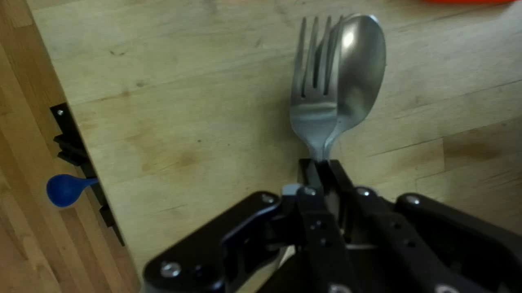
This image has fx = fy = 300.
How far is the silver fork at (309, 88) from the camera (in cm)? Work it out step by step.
Real size ≈ 2.2 cm
Endpoints: (292, 88), (336, 89)
Size in pixels = √((336 - 292)² + (89 - 88)²) = 44 px
Depth = focal length × real size / size in pixels = 300 × 2.2 / 44 = 15.0 cm
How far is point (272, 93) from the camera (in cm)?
16.7
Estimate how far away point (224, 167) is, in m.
0.174
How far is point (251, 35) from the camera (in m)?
0.158
